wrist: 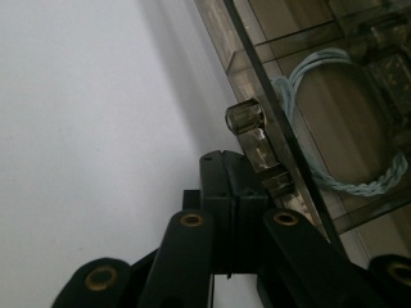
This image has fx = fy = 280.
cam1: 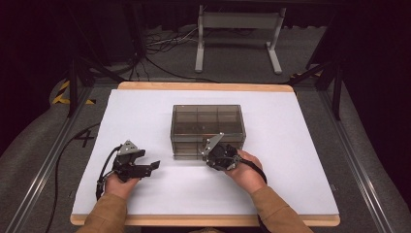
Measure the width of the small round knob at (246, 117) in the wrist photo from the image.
around 1.2cm
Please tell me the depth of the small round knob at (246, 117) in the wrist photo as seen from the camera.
around 8.5cm
